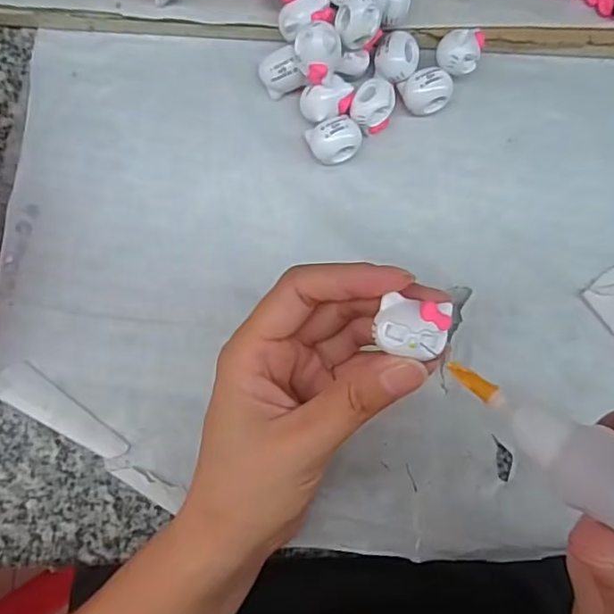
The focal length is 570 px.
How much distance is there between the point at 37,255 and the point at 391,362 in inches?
7.24

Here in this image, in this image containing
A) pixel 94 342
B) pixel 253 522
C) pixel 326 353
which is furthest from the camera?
pixel 94 342

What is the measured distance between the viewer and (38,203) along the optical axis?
0.913 feet

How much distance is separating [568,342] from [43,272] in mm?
261

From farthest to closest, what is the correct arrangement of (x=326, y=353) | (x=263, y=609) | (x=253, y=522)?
1. (x=263, y=609)
2. (x=326, y=353)
3. (x=253, y=522)

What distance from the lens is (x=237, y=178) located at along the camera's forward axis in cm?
28.2

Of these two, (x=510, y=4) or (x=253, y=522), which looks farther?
(x=510, y=4)

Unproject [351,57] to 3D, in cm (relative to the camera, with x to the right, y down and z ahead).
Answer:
(2.2, -12.4, 27.7)

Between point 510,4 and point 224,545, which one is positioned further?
point 510,4

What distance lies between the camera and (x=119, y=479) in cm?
26.8

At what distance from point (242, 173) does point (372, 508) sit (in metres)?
0.174

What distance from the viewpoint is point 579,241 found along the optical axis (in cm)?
29.0

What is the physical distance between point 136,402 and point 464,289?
0.555 feet

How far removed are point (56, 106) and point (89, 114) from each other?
1.6 cm

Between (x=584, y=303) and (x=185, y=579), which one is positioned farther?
(x=584, y=303)

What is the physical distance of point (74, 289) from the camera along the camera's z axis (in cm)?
27.4

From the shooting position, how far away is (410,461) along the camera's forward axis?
0.278m

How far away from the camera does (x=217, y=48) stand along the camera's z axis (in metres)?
0.292

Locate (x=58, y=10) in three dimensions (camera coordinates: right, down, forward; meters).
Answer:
(-0.122, -0.145, 0.274)

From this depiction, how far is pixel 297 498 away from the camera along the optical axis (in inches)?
7.85

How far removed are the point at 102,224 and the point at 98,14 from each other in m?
0.105

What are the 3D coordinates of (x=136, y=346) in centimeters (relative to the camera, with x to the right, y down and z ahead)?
(-8.2, 1.9, 27.4)

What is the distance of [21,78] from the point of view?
28.6 centimetres
